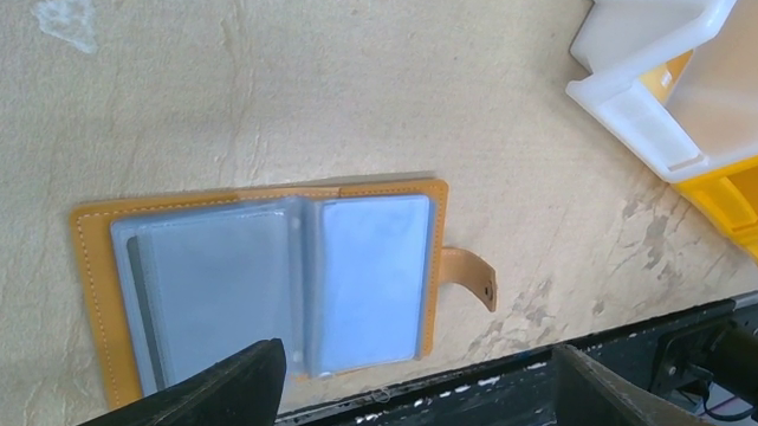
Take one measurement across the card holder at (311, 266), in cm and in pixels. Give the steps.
Physical span ≈ 17.6 cm
Edges: (88, 307), (463, 250)
Span in the image = √((463 − 88)² + (307 − 250)²) = 379 px
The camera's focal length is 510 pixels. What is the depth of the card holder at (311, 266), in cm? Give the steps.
Depth = focal length × physical span / span in the image = 510 × 17.6 / 379 = 23.7 cm
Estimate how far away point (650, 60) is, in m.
0.227
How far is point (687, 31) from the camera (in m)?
0.212
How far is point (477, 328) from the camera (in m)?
0.327
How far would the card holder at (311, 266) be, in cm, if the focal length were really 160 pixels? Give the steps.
Depth = focal length × physical span / span in the image = 160 × 17.6 / 379 = 7.4 cm
